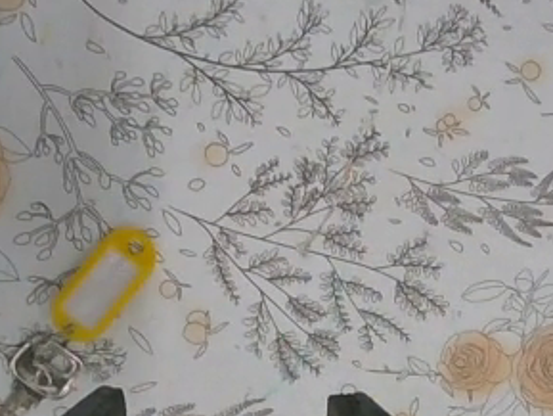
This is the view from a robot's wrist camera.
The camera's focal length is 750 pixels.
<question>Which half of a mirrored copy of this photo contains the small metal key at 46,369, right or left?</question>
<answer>Right.</answer>
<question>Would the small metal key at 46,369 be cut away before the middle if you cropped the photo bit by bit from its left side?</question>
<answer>Yes.</answer>
